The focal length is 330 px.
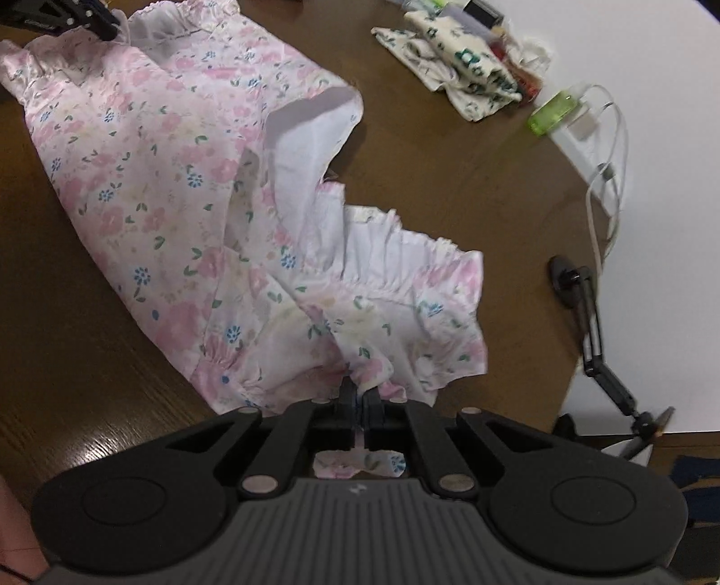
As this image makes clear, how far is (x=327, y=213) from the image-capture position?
203 mm

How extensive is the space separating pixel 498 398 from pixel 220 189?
23.5 cm

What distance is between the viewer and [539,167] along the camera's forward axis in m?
0.365

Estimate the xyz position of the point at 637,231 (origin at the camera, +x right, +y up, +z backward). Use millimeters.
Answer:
(503, 136, -445)

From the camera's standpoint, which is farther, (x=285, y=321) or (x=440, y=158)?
(x=440, y=158)

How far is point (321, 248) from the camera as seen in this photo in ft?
0.655

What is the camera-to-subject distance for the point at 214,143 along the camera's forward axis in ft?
0.555

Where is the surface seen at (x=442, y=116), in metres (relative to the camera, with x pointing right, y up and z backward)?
(0.087, 0.203, -0.311)

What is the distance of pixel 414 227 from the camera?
9.68 inches

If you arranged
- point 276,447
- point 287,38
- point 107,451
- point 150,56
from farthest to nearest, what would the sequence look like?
point 287,38 → point 150,56 → point 107,451 → point 276,447

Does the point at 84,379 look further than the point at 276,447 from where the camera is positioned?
Yes

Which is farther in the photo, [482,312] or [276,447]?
[482,312]

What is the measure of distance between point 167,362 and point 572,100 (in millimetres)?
552

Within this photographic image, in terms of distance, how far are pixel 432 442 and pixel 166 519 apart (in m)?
0.058

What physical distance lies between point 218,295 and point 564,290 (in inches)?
12.19

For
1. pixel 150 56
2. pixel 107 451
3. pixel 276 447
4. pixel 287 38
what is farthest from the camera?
pixel 287 38

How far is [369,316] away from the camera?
0.175 m

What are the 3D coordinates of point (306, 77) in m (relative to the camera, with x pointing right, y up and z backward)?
(-0.043, 0.181, -0.217)

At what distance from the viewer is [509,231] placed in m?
0.292

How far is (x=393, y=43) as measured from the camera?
0.322m

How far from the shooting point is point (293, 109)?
0.680ft

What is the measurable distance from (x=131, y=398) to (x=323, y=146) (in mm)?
197

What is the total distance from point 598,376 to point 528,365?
109mm
